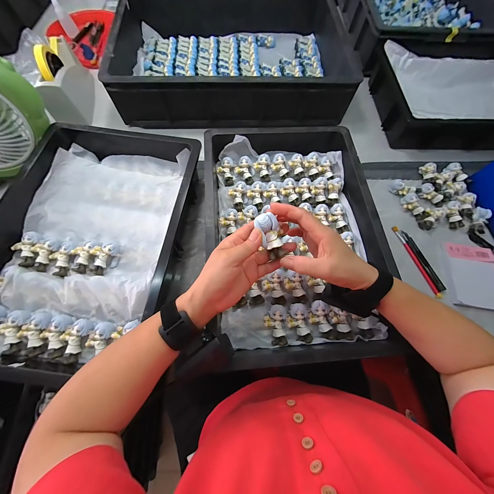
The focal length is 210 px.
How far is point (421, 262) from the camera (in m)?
0.457
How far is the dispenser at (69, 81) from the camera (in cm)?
54.6
